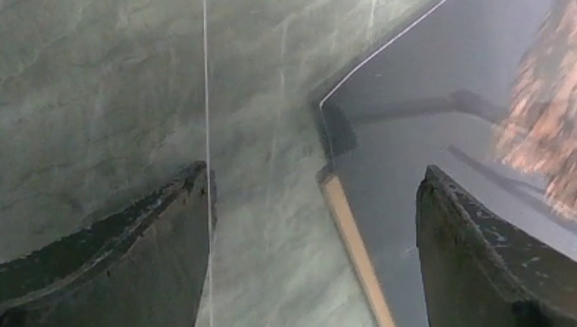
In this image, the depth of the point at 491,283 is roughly 3.1 in.
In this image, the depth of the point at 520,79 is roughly 9.1 in.
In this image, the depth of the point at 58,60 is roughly 4.9 in.
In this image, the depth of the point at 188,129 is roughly 5.8 in.
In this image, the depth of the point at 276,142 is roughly 6.6 in.
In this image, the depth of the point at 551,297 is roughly 2.8 in.
